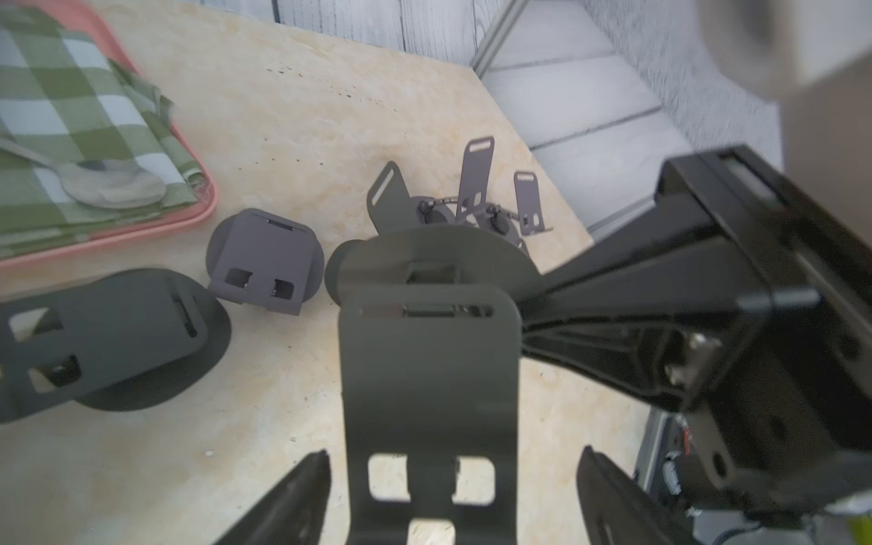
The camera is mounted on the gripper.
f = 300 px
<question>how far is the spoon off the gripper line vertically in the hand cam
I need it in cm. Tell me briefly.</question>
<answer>Roughly 5.5cm up.</answer>
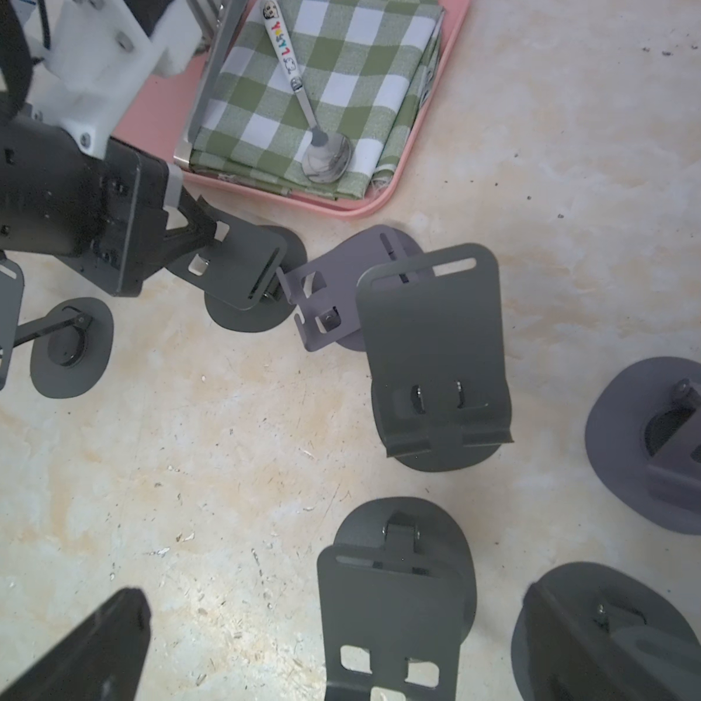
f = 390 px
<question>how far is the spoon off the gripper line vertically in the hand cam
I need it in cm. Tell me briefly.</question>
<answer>Roughly 9.1cm up.</answer>
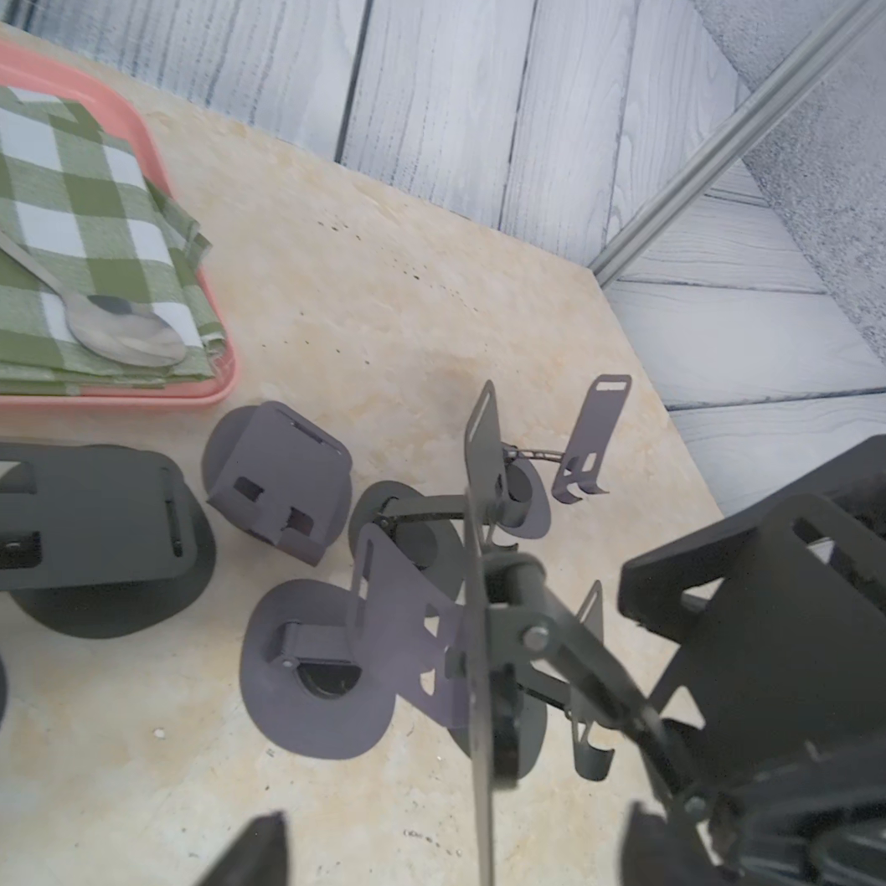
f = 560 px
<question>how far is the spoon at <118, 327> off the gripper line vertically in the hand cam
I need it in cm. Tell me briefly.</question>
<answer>Roughly 4.2cm up.</answer>
